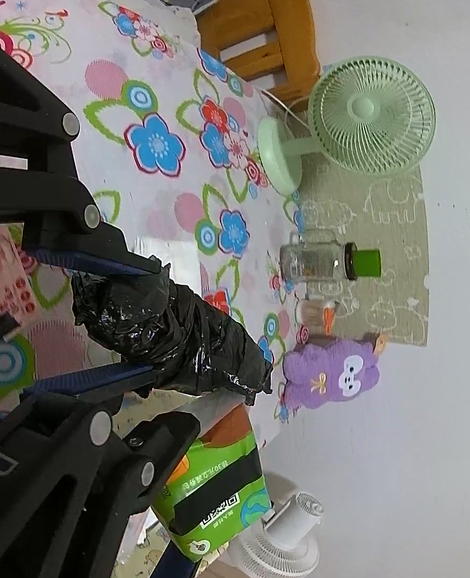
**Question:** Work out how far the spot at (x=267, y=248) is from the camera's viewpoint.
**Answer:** 54.6 cm

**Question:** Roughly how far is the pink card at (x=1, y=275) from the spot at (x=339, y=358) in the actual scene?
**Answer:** 57.5 cm

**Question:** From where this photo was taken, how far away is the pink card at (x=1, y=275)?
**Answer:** 18.4 cm

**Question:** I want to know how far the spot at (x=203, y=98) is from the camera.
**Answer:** 40.3 cm

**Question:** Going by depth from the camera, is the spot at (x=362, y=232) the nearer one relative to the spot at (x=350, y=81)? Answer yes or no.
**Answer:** no

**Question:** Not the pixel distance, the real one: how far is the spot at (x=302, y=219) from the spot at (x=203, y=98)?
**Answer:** 37.6 cm

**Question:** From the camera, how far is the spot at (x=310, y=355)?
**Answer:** 59.2 cm

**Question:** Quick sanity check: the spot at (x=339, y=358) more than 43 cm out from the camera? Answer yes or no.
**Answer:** yes

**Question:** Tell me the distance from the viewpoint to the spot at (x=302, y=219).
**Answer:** 69.5 cm

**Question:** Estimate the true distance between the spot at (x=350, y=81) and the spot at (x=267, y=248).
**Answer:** 33.2 cm

